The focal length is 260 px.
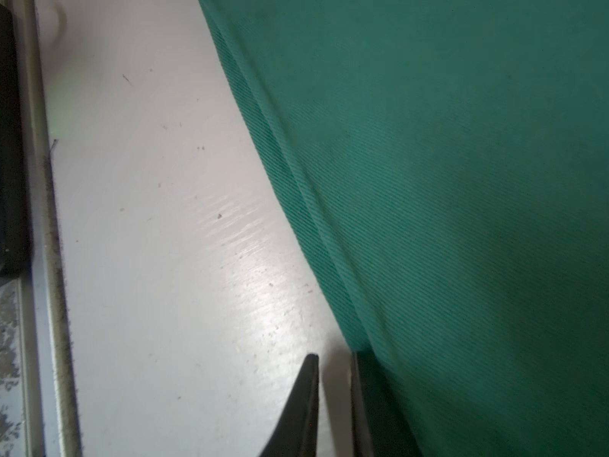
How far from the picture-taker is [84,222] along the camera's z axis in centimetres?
15.4

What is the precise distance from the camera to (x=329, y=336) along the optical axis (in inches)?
4.29

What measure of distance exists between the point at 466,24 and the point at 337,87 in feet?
0.215

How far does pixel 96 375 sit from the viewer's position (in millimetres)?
135

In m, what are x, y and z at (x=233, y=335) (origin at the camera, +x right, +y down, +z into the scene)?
(-0.031, 0.045, 0.121)

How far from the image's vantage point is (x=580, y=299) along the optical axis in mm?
81

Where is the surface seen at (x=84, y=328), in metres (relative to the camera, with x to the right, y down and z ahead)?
(-0.109, 0.046, 0.142)

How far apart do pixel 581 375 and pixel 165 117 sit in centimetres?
21.5

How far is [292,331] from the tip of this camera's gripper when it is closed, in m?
0.024

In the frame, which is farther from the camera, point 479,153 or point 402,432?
point 479,153

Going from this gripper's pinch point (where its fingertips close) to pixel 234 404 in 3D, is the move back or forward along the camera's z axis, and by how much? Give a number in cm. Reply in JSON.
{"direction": "forward", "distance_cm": 2.0}

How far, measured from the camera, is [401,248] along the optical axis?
97 mm

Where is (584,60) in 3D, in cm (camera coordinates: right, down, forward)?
(11.8, -6.6, 9.4)

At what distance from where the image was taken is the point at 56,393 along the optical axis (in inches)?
5.45

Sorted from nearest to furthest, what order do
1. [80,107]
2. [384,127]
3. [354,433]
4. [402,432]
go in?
[402,432]
[354,433]
[384,127]
[80,107]

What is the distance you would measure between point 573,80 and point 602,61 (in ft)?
0.044

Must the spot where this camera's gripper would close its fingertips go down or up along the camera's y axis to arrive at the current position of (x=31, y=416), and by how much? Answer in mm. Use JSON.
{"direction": "down", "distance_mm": 36}

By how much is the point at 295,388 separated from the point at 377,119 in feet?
0.328

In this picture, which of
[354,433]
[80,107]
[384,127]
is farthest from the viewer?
[80,107]

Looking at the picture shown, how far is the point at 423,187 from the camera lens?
3.90 inches

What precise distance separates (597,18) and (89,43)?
27.7 cm

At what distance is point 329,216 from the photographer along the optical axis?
106 mm

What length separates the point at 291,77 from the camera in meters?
0.121

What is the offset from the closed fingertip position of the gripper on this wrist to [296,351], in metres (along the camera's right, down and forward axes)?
(-0.012, 0.001, 0.017)

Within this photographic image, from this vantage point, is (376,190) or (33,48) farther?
(33,48)

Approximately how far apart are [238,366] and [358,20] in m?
0.161

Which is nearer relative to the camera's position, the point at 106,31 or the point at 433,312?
the point at 433,312
